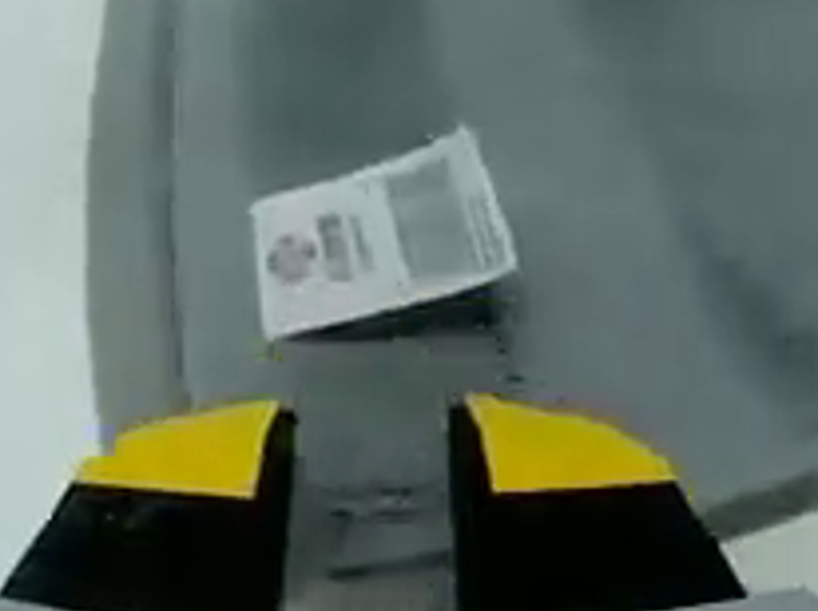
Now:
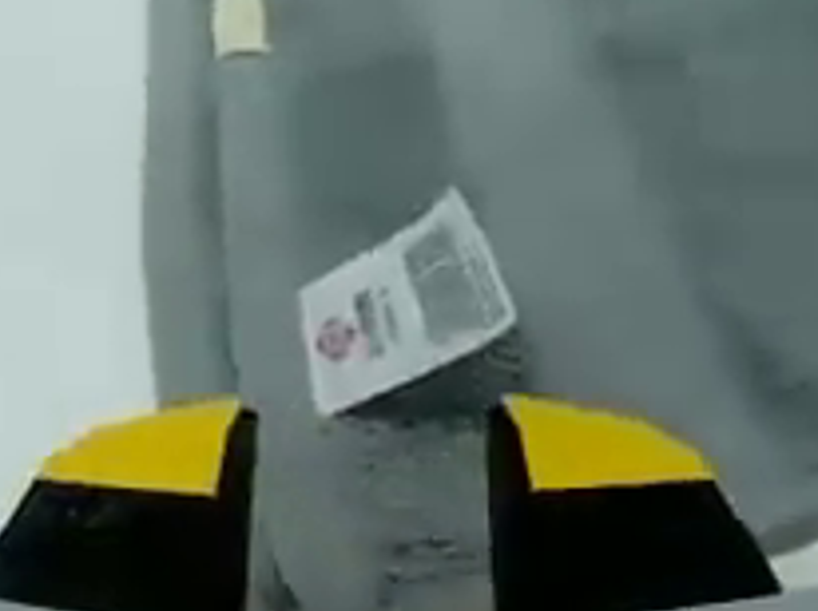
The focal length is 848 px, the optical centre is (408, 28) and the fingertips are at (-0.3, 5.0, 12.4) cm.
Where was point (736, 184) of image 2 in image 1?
[729, 125]
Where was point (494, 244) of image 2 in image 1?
[496, 189]
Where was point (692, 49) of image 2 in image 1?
out of view
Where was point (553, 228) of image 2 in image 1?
[539, 160]
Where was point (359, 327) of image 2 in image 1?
[321, 250]
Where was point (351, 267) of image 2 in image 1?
[317, 189]
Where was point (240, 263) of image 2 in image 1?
[187, 169]
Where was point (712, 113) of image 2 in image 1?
[704, 54]
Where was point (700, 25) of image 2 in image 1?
out of view
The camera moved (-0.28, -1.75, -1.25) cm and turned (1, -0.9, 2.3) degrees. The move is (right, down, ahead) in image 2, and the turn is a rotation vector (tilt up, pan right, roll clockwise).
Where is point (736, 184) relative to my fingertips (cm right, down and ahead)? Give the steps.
Match in image 1: (729, 125)
Lens distortion: too large to triangulate
Depth ≈ 21.4 cm
Right of the camera ≈ 8.9 cm
Down from the camera ≈ 4.2 cm
From the fingertips = (right, down, depth) − fingertips = (8.9, 4.2, 21.4) − (-0.3, 5.0, 12.4) = (9.2, -0.8, 9.0) cm
Between the fingers? no
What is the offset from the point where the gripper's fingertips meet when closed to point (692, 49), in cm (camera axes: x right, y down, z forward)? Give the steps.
Match in image 1: out of view, so can't triangulate
Depth ≈ 25.8 cm
Right of the camera ≈ 9.0 cm
Down from the camera ≈ 0.7 cm
From the fingertips = (right, down, depth) − fingertips = (9.0, 0.7, 25.8) − (-0.3, 5.0, 12.4) = (9.3, -4.3, 13.4) cm
Between the fingers? no
